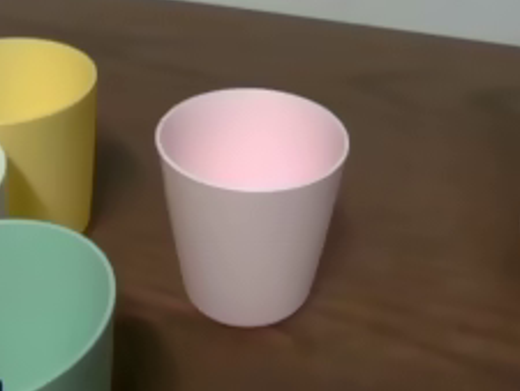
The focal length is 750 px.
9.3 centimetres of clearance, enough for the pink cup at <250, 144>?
Yes
